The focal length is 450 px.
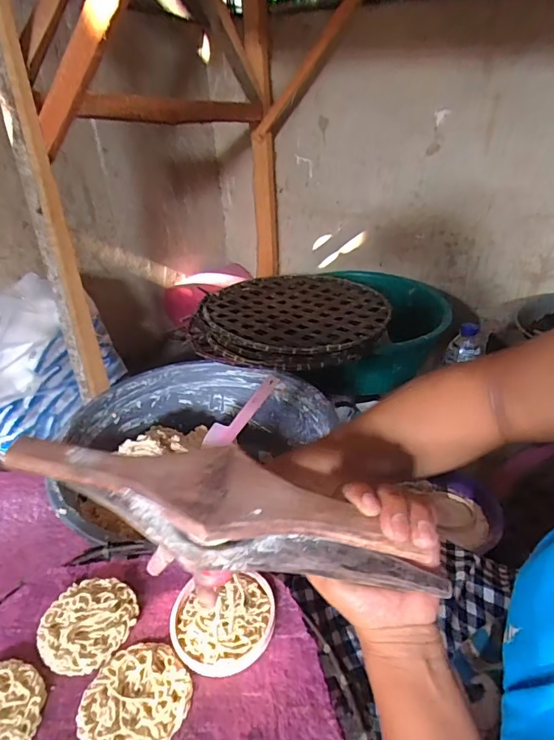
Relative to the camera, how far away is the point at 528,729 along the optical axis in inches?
9.63

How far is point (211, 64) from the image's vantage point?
115.1 cm

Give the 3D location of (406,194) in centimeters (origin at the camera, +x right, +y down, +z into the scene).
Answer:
(31.8, -43.2, 109.4)

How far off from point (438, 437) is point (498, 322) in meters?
0.85

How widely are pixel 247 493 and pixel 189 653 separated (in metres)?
0.18

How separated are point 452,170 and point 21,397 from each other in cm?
101.4

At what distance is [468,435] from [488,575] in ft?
0.65

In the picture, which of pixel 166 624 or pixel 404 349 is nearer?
pixel 166 624

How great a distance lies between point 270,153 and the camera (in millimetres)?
1161

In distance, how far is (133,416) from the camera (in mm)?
798

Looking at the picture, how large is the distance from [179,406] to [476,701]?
2.164 feet

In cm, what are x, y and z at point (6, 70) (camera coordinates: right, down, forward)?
(-32.8, -36.2, 54.0)

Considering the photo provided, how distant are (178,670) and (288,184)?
1146 millimetres

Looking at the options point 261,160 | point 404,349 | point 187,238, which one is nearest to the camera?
point 404,349

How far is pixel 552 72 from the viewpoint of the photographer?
823 mm

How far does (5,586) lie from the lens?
26.03 inches

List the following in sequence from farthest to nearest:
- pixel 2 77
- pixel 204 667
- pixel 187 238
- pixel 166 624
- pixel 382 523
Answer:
pixel 187 238 > pixel 2 77 > pixel 166 624 > pixel 204 667 > pixel 382 523

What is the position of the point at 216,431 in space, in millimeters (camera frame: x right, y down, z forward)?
(-97, 97, 712)

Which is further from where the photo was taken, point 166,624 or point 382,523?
point 166,624

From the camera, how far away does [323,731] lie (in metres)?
0.32

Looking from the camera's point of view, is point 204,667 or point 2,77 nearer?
point 204,667

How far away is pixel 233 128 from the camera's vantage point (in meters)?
1.15

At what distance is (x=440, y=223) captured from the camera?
1.07 metres
